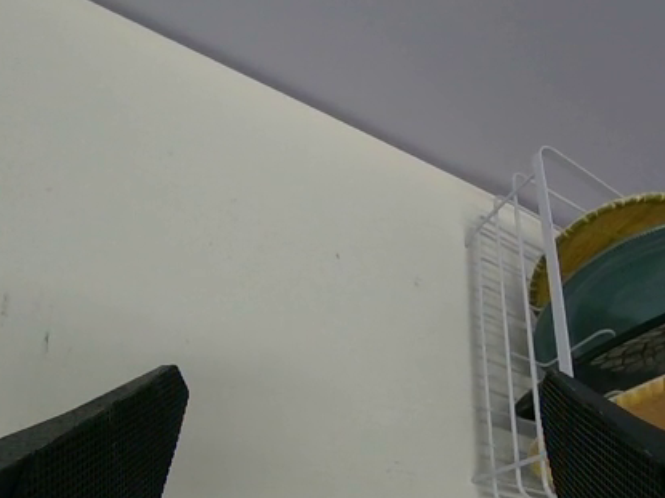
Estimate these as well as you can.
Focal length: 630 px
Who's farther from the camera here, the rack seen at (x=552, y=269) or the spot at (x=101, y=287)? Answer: The rack seen at (x=552, y=269)
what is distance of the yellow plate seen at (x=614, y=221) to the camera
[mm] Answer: 525mm
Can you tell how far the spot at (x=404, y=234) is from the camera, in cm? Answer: 56.1cm
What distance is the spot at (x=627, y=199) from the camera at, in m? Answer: 0.520m
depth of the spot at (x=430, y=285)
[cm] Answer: 54.8cm
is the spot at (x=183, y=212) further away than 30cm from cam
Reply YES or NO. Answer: YES
